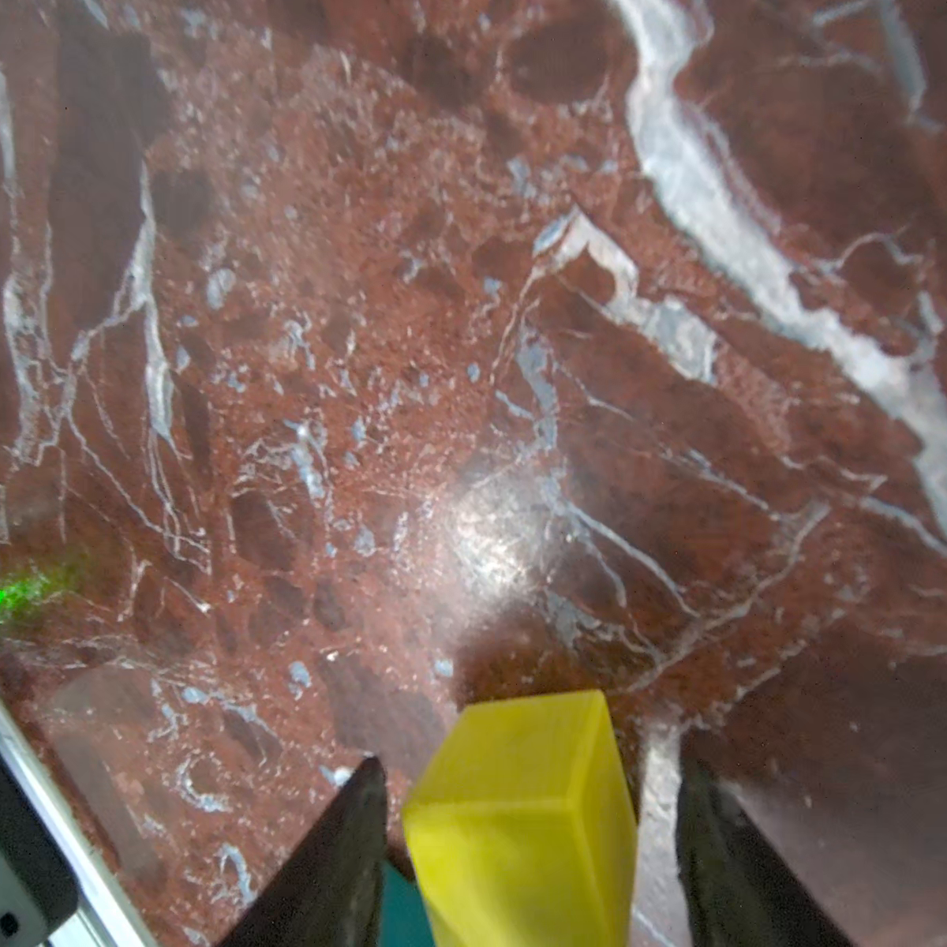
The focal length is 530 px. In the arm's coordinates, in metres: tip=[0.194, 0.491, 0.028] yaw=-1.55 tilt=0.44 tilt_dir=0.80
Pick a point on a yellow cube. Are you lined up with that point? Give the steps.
Yellow cube: pixel (516, 814)
Where the gripper would land: (520, 782)
Gap right in the image ≈ 0.005 m
Gap up in the image ≈ 0.008 m (as if seen from straight overhead; perspective puts the point's pixel below the landing spot)
Image right, in the arm's axes = (cos(yaw), sin(yaw)) = (cos(-1.55), sin(-1.55)) = (0.021, -1.000)
Image up, in the arm's axes = (-sin(yaw), cos(yaw)) = (1.000, 0.021)
Move = gap right × image right + gap up × image up = 0.005 × (0.021, -1.000) + 0.008 × (1.000, 0.021) = (0.008, -0.005) m
Goal = tip + move = (0.194, 0.491) + (0.008, -0.005) = (0.202, 0.486) m
Length of the move = √(0.008² + (-0.005)²) = 0.009 m
Lined up (within 0.02 m)? 0.009 < 0.02, so yes
